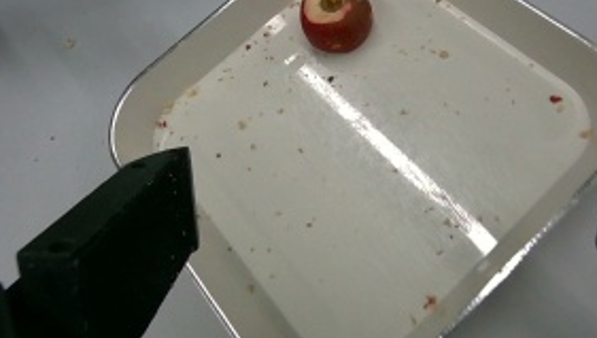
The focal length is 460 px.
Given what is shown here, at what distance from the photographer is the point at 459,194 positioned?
15.6 centimetres

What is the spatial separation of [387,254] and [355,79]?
0.070 m

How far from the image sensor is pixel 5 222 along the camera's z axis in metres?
0.214

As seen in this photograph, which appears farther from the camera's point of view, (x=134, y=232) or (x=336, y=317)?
(x=336, y=317)

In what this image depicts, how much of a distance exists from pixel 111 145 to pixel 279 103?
66 millimetres

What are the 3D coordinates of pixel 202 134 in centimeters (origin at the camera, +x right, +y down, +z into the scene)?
(-3.9, -1.4, 19.6)

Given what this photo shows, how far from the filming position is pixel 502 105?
0.162 metres

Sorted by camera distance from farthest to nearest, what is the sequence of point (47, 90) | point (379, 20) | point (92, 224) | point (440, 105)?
point (47, 90), point (379, 20), point (440, 105), point (92, 224)

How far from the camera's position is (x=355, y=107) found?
0.587 ft

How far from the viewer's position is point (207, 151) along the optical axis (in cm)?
19.3

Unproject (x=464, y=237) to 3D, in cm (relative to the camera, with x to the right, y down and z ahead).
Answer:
(5.6, 2.3, 15.1)

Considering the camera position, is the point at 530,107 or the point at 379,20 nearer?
the point at 530,107

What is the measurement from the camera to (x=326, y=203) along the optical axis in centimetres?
17.0

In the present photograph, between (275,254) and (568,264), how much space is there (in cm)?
9.9

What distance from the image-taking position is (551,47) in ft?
0.507

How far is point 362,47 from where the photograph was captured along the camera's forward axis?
0.615ft

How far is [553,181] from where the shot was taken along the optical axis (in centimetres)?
14.8

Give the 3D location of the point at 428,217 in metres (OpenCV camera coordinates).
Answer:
(0.045, 0.017, 0.157)

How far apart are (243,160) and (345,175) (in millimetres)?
42

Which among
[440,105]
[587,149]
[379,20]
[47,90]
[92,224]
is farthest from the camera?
[47,90]

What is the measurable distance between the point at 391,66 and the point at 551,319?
0.347ft

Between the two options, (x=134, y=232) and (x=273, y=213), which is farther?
(x=273, y=213)

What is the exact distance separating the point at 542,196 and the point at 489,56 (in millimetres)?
58
